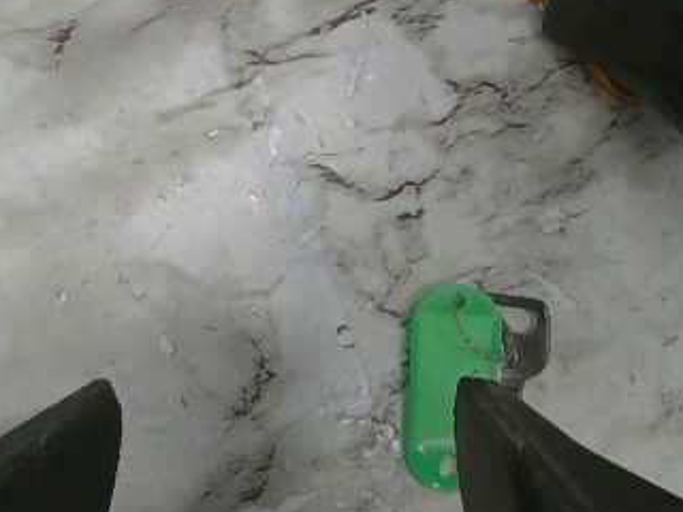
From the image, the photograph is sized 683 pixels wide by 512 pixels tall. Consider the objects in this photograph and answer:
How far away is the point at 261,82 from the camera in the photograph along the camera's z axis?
18.6cm

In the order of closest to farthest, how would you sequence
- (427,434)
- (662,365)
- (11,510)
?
(11,510) < (427,434) < (662,365)

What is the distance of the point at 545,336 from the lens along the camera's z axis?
0.675ft

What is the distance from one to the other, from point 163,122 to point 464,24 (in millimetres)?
76

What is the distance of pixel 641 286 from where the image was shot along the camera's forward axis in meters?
0.22

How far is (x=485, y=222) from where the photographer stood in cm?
20.3

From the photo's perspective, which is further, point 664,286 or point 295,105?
point 664,286

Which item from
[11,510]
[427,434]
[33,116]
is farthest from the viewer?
[427,434]

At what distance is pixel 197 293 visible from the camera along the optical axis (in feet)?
0.59

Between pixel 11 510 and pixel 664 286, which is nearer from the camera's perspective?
pixel 11 510

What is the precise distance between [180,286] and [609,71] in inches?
4.29

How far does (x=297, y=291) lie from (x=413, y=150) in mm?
43

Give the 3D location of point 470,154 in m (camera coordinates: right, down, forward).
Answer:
(0.031, -0.024, 0.202)

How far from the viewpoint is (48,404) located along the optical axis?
0.17 metres

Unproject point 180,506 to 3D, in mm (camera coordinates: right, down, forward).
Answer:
(-35, 54, 177)

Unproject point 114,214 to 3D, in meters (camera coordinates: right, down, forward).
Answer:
(-0.048, -0.009, 0.175)

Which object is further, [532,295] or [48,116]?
[532,295]

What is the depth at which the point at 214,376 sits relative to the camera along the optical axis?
180 millimetres

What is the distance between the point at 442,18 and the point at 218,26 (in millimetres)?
54

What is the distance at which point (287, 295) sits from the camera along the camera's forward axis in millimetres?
186

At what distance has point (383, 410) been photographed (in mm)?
192

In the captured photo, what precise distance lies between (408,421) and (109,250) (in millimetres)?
77

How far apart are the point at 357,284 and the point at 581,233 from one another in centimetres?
6.1
